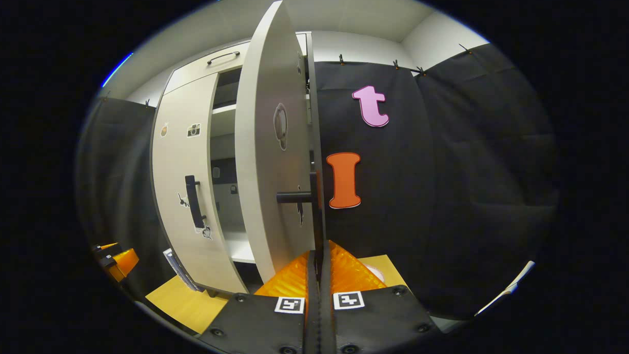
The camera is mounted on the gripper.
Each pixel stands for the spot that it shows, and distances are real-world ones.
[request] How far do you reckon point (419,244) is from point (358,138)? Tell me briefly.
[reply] 79.3 centimeters or so.
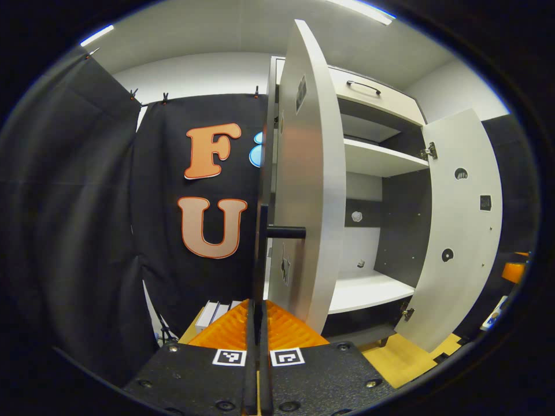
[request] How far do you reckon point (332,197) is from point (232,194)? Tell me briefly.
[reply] 74.5 centimeters or so.
